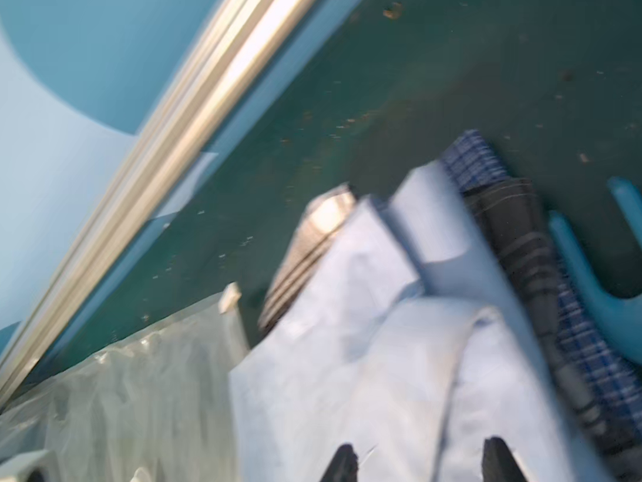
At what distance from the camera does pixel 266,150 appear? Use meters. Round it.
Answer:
Pixel 266,150 sits about 0.39m away.
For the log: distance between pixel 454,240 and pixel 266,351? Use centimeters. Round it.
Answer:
That's roughly 16cm.
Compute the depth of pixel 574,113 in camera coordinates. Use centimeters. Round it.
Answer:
Roughly 19cm from the viewpoint.
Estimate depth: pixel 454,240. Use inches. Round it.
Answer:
The depth is 6in.
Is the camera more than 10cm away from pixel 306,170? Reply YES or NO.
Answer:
YES
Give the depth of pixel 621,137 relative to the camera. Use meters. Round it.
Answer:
Pixel 621,137 sits about 0.17m away.
